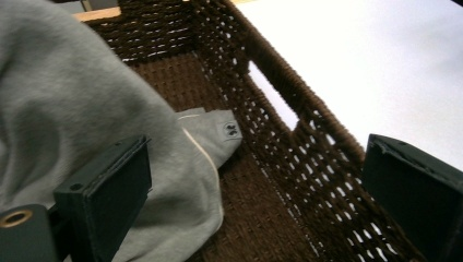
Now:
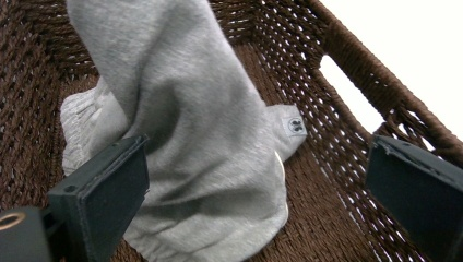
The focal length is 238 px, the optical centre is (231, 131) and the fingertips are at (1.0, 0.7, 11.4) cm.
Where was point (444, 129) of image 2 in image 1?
[338, 125]
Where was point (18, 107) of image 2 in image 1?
out of view
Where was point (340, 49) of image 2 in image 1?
[257, 55]
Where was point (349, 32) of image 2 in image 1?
[262, 38]
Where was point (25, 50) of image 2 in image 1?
out of view
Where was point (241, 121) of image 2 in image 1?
[148, 133]
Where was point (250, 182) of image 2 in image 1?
[166, 191]
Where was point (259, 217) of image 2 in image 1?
[191, 224]
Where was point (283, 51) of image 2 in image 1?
[219, 58]
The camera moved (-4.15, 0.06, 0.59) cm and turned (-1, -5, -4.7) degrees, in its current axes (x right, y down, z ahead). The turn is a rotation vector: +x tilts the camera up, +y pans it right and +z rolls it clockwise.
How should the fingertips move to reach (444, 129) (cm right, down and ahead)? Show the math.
Same point in image 1: (338, 125)
Lens distortion: small
Corrected for the turn = (338, 125) rotated by (1, 5, 4.7) degrees = (364, 131)
Shift in x = 364 − 444 = -80 px
Pixels from centre = 364 − 231 = 133 px
Depth = (focal length × move right − pixels from centre × move ahead) ÷ shift = (238 × (-4.15) − 133 × 0.59) ÷ (-80) = (-987.7 − 78.47) ÷ (-80) = -1066.17 ÷ (-80) = 13.3 cm
Right of the camera = (x − centre x) × depth ÷ focal length = (444 − 231) × 13.3 ÷ 238 = 11.9 cm
Down from the camera = (y − centre y) × depth ÷ focal length = (129 − 131) × 13.3 ÷ 238 = -0.1 cm
Offset = (right, down, depth) − fingertips = (11.9, -0.1, 13.3) − (1.0, 0.7, 11.4) = (10.9, -0.8, 1.9) cm
Between the fingers? no
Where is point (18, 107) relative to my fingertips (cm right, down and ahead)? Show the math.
Same point in image 1: out of view, so can't triangulate
Depth by eye ≈ 18.6 cm
Right of the camera ≈ -16.9 cm
Down from the camera ≈ -1.9 cm
Offset = (right, down, depth) − fingertips = (-16.9, -1.9, 18.6) − (1.0, 0.7, 11.4) = (-17.9, -2.6, 7.2) cm
Between the fingers? no
